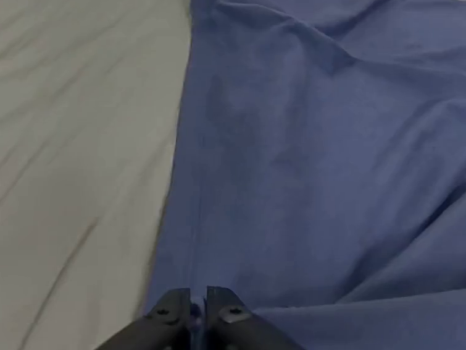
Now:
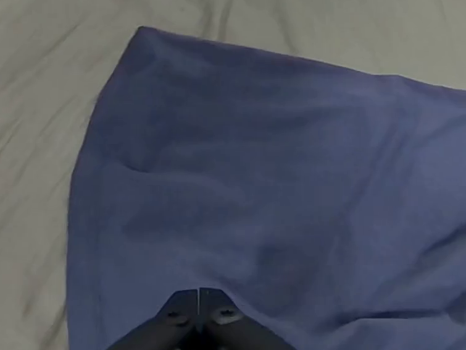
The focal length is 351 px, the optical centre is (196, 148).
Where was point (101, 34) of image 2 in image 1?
[146, 17]
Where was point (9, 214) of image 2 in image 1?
[79, 130]
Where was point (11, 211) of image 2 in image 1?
[81, 128]
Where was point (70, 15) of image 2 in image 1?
[121, 8]
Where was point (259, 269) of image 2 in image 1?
[283, 158]
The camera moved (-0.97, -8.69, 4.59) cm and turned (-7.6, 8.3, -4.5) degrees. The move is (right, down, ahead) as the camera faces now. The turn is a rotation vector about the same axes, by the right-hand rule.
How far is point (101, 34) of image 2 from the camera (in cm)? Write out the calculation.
Same point in image 1: (146, 17)
Lens distortion: too large to triangulate
Depth by eye ~ 24.6 cm
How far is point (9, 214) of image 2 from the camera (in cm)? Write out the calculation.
Same point in image 1: (79, 130)
Lens distortion: too large to triangulate
Depth by eye ~ 17.4 cm
